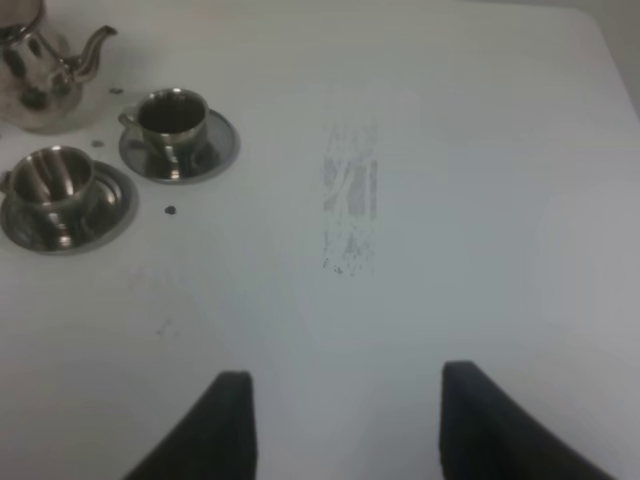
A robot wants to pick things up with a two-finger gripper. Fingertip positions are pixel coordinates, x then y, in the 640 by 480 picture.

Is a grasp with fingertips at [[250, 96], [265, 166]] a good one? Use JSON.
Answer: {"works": false, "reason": "misses"}

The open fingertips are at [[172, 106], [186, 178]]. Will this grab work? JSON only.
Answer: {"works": true}

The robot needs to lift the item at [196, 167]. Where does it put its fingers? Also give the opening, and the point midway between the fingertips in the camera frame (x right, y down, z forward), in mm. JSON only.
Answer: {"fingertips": [[117, 137], [221, 111]], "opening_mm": 89, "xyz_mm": [-123, -100, 507]}

